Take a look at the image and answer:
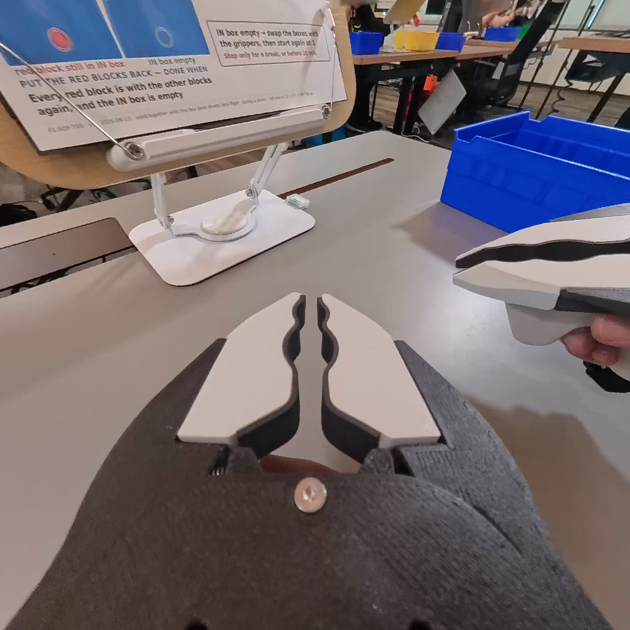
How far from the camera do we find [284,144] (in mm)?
307

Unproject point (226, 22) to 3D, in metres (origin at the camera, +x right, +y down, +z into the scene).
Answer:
(-0.071, -0.233, 0.211)

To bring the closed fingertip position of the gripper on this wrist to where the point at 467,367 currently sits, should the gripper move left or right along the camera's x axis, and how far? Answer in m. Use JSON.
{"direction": "right", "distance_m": 0.138}

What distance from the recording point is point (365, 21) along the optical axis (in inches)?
76.95

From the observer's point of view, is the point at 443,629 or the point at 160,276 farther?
the point at 160,276

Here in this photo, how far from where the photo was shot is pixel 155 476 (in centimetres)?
5.6

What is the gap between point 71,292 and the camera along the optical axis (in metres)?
0.292

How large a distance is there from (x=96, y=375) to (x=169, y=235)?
21.1cm

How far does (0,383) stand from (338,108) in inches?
16.41

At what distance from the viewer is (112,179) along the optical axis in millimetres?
202

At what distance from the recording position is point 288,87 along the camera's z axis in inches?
9.93

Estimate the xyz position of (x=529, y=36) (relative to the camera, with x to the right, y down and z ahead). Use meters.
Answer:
(1.833, -2.374, 2.257)

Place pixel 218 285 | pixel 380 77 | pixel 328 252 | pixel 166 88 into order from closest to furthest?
1. pixel 166 88
2. pixel 218 285
3. pixel 328 252
4. pixel 380 77

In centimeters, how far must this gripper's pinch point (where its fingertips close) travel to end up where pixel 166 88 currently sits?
20.1

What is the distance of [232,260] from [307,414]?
213mm

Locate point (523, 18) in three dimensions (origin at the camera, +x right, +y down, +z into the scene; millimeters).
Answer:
(2643, -3756, 3345)

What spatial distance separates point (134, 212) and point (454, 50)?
3252mm

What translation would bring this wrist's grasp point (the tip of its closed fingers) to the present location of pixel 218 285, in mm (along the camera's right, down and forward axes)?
(-109, -24, 159)

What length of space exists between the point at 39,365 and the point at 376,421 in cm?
30.5

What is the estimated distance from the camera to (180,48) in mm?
198

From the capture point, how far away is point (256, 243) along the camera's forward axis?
35.4 cm

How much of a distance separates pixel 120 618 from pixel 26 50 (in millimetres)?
274

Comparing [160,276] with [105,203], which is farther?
[105,203]

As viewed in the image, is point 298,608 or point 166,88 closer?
point 298,608

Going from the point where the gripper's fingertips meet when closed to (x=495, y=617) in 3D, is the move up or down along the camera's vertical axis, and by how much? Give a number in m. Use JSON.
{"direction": "down", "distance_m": 0.052}

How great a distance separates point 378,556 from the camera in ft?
0.139

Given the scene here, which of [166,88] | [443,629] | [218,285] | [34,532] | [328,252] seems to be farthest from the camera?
[328,252]
